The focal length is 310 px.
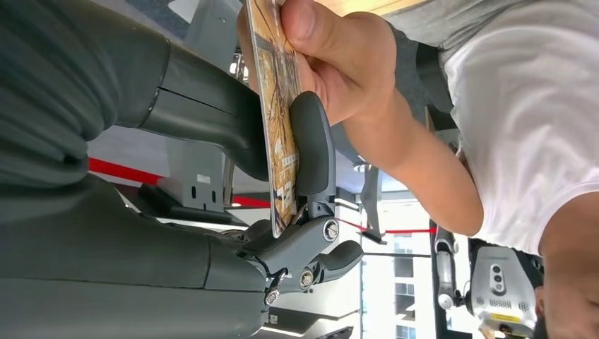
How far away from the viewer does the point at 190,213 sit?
111.9 centimetres
